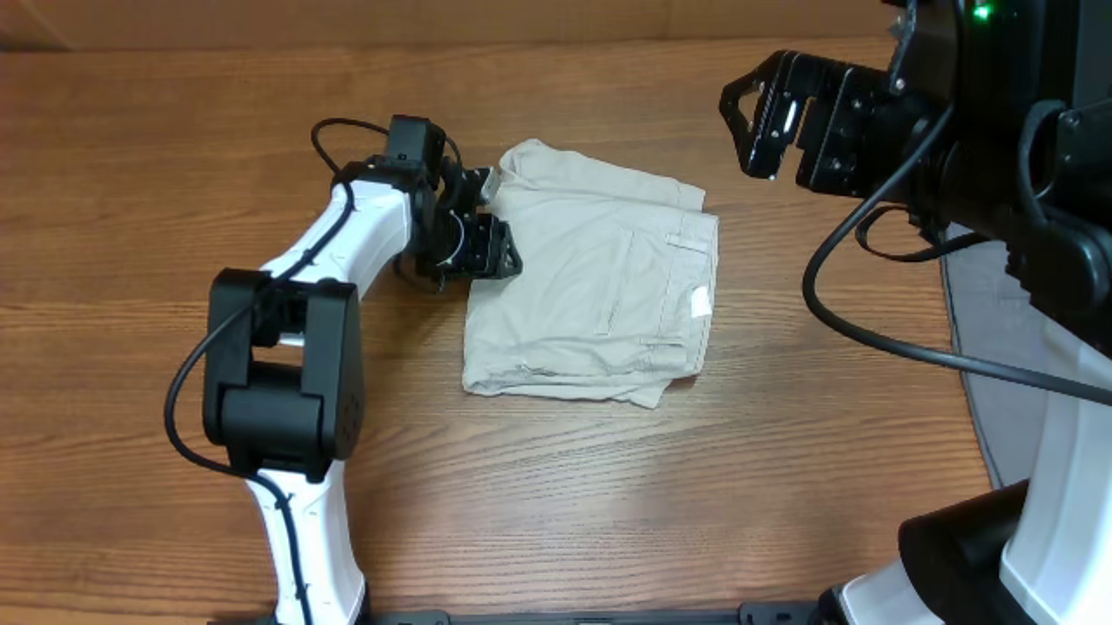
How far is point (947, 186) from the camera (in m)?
0.375
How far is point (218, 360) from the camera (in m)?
0.521
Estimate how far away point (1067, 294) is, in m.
0.299
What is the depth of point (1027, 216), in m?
0.317
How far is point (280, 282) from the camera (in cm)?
53.5
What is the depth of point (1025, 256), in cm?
31.5
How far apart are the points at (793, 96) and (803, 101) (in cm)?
0.8
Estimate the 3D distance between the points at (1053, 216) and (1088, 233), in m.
0.017
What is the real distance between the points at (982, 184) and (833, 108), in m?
0.085
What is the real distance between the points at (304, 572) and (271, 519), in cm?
5.8
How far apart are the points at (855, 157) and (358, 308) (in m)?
0.324
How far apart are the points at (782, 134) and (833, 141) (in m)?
0.026
